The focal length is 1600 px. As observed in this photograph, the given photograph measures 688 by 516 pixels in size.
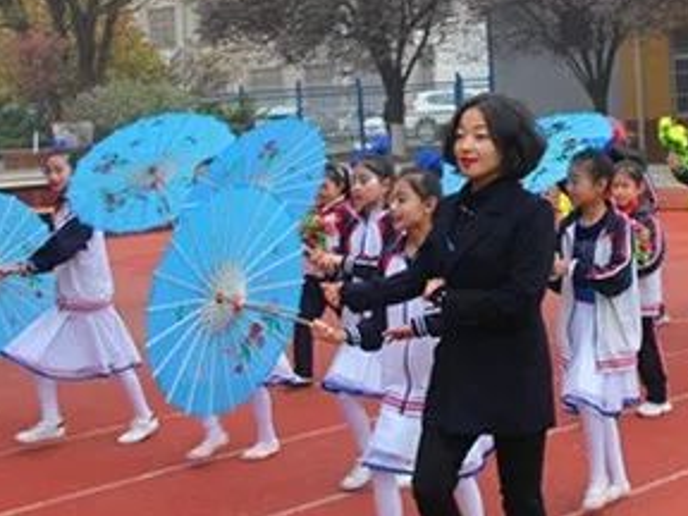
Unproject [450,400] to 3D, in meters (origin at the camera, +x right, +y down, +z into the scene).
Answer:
(0.35, 0.46, 5.20)

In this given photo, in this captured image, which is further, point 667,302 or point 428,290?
point 667,302

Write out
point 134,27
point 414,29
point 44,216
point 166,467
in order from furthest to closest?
point 134,27 → point 414,29 → point 44,216 → point 166,467

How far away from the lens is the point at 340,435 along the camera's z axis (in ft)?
30.4

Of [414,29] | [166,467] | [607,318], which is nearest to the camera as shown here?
[607,318]

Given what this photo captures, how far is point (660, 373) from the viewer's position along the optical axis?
31.0 feet

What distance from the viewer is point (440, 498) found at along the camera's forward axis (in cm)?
521

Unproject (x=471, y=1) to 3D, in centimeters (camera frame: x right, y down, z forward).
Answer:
(227, -458, 2841)

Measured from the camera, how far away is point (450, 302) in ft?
16.6

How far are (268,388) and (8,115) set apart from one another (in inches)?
1353

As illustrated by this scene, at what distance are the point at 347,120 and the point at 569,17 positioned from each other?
563cm

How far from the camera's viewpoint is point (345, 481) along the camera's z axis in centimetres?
798

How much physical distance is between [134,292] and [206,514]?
29.1 ft

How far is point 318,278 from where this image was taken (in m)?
9.27

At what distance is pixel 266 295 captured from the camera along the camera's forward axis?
5.99 m

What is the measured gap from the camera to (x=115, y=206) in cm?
824

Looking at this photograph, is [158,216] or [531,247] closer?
[531,247]

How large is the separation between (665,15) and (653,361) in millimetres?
18733

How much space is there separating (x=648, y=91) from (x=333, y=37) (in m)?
6.86

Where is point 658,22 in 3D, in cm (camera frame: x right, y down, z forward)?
(544, -410, 2735)

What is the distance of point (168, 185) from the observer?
821 cm

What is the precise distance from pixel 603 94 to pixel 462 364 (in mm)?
25339

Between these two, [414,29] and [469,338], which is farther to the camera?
[414,29]
